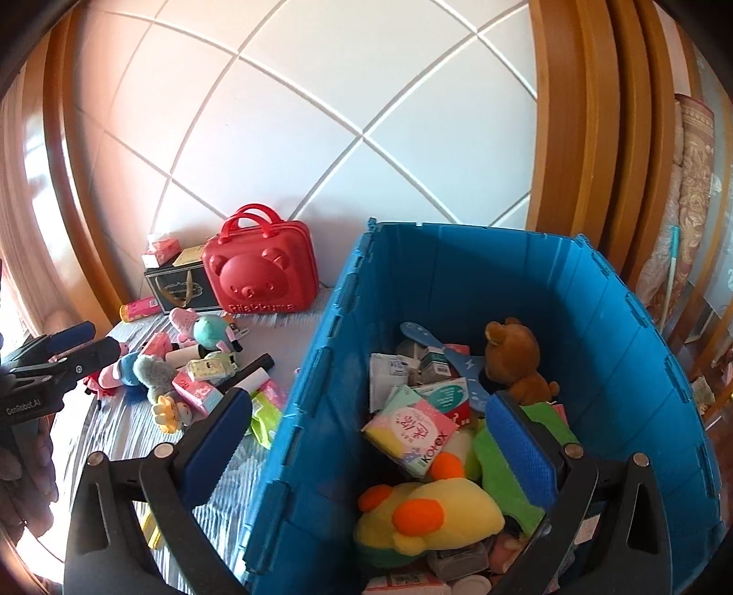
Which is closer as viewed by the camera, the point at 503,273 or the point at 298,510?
the point at 298,510

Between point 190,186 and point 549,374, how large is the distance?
1056 millimetres

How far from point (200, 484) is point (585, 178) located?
2.685 ft

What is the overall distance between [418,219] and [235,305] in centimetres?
56.5

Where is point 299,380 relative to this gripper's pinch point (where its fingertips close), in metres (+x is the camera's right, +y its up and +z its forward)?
(-0.054, -0.020, 0.090)

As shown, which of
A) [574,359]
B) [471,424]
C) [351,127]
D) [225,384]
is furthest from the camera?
[351,127]

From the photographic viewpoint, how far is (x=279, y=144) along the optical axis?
62.2 cm

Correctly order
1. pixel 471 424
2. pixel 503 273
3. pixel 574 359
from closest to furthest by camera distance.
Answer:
pixel 471 424, pixel 574 359, pixel 503 273

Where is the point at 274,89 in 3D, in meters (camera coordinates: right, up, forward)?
(-0.232, 0.560, 0.522)

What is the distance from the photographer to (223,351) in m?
0.609

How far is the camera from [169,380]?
19.59 inches

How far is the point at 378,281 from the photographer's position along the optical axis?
17.24 inches

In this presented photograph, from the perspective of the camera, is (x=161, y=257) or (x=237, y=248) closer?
(x=237, y=248)

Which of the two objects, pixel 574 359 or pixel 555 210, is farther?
pixel 555 210

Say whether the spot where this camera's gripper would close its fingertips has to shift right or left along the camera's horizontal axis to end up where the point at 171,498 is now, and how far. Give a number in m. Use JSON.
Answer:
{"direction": "left", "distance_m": 0.050}

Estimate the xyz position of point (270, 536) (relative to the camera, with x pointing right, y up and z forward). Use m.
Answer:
(-0.055, -0.132, 0.118)

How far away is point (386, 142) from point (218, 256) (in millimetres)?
514

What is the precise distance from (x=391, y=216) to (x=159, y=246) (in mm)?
731

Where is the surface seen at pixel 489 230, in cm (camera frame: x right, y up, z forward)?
(21.4, 14.0, 44.6)

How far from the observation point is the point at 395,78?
50.2 cm

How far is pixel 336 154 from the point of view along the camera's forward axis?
0.637m

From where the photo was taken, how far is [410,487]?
26.5cm

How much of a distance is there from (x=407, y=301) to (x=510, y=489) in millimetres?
391

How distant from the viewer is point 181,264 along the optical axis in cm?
70.3

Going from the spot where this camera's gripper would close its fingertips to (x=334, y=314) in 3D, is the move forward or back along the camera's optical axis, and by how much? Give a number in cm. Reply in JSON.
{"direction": "forward", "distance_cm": 14.6}

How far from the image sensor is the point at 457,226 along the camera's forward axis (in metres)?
0.456

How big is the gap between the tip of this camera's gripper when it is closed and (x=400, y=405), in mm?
184
